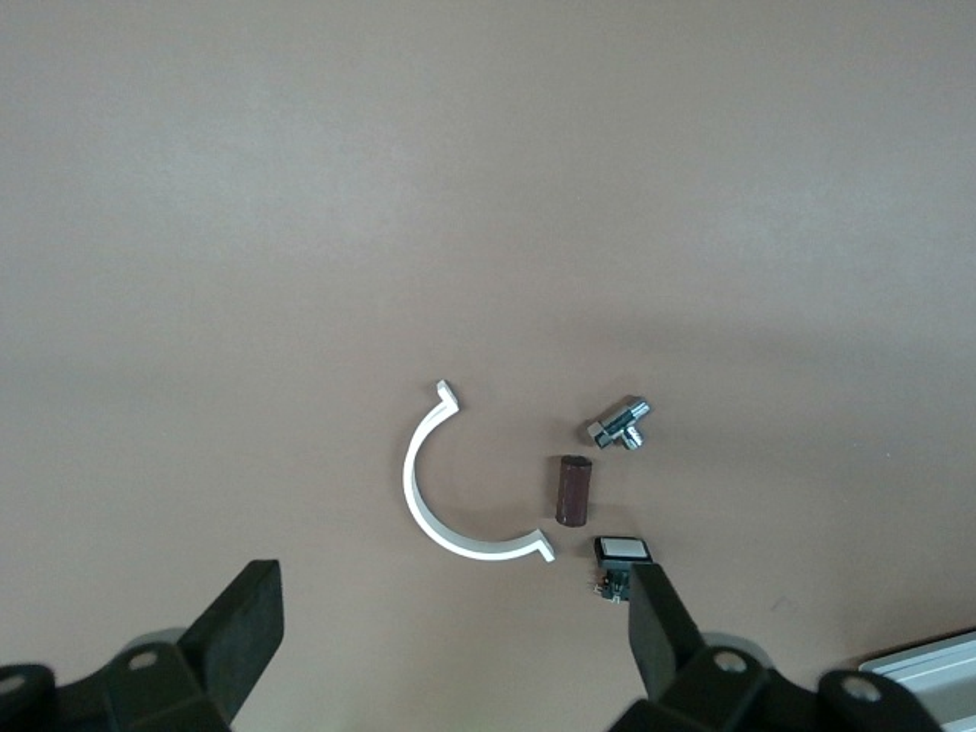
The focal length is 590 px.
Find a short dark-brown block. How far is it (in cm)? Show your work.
Position in the image: (571, 491)
Opposite edges: (570, 527), (576, 457)
Apparent span = √((576 - 570)² + (527 - 457)²) = 70 px
Real span ≈ 6.6 cm
Distance from the camera = focal length · real span / apparent span = 590 · 6.6 / 70 = 55.6 cm
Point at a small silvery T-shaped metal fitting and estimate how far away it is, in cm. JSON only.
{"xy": [622, 426], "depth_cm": 53.9}
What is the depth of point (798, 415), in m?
0.559
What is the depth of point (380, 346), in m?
0.537
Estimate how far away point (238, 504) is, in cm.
56.5
